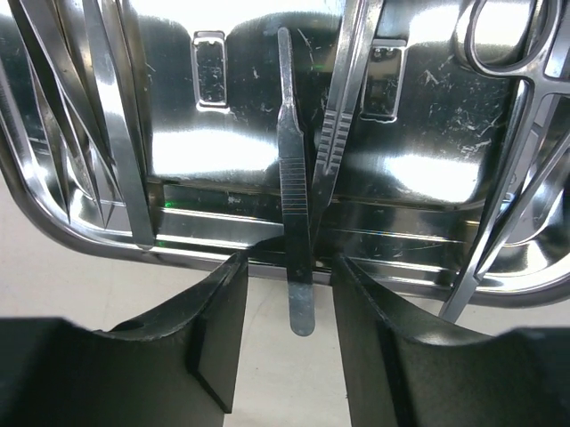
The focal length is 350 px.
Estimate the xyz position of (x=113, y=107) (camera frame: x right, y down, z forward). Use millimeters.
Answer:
(-66, -42, 129)

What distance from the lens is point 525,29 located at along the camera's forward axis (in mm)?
102

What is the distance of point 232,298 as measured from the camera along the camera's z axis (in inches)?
4.38

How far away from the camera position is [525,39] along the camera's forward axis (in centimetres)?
10.3

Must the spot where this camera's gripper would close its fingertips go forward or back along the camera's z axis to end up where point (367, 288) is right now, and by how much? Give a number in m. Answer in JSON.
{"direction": "back", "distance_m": 0.047}

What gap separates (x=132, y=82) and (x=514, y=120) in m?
0.133

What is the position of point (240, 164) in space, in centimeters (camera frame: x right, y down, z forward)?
(-2.1, -2.2, 13.8)

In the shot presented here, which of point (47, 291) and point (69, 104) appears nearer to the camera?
point (69, 104)

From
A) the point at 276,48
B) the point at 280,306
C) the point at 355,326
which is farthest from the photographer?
the point at 280,306

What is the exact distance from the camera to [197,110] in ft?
0.428

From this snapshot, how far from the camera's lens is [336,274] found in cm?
13.4

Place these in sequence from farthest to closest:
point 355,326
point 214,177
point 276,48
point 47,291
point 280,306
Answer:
point 47,291 → point 280,306 → point 214,177 → point 276,48 → point 355,326

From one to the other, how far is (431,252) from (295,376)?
0.106m

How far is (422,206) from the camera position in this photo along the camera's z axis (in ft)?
0.444

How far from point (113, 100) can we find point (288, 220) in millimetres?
80

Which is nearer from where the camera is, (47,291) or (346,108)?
(346,108)

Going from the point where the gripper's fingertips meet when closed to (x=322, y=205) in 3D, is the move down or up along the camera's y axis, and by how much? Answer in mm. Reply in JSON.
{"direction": "up", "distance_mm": 23}

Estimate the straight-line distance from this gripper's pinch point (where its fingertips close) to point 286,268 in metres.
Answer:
0.004

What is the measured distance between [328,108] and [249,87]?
0.094 ft

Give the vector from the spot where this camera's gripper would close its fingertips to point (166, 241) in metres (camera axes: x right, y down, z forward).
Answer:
(-0.056, -0.008, 0.012)

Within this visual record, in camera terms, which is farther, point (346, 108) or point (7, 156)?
point (7, 156)

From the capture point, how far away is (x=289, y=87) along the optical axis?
12.1 cm

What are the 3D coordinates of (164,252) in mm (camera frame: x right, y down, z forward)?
(-60, 15, 163)

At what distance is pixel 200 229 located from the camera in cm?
15.6

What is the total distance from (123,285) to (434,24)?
0.179 meters

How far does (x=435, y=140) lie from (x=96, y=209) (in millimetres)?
147

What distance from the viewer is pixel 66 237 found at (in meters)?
0.164
